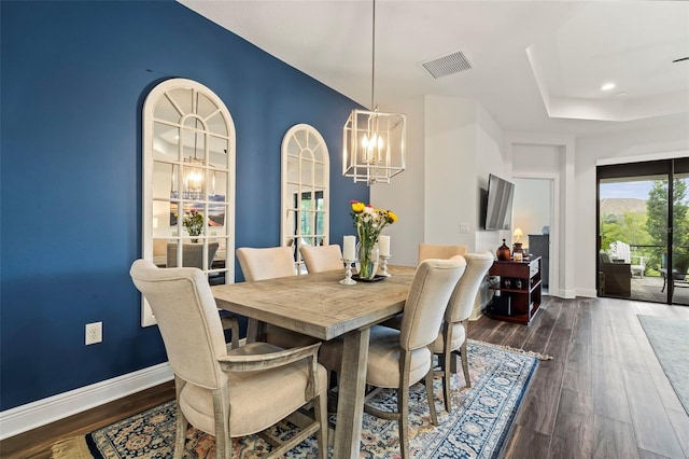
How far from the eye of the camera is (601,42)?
128 inches

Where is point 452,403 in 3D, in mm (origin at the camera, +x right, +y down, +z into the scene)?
(719, 1156, 2090)

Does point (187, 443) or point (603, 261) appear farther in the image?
point (603, 261)

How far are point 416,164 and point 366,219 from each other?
2461 mm

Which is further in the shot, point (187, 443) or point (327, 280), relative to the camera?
point (327, 280)

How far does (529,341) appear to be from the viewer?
3340 mm

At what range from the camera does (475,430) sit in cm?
181

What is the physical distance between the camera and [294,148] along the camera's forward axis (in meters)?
3.51

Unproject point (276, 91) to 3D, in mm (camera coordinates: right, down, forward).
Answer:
(-716, -1448, 3291)

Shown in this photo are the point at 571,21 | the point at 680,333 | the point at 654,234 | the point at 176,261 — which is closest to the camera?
the point at 176,261

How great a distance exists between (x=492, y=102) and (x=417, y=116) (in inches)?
40.8

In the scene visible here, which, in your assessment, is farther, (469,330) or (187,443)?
(469,330)

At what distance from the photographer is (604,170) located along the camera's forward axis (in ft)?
18.2

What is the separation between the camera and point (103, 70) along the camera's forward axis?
6.81ft

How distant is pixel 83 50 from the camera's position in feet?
6.52

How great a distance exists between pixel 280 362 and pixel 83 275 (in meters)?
1.61

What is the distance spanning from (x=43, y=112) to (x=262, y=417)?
212 cm

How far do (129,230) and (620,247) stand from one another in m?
7.10

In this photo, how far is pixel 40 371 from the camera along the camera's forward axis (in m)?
1.84

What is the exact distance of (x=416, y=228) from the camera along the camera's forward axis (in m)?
4.29

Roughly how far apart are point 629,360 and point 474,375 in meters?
1.58

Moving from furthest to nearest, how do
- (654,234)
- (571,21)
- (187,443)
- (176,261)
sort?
(654,234) > (571,21) > (176,261) > (187,443)

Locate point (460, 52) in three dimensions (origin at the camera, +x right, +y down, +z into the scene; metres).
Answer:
(1.13, -1.73, 3.08)
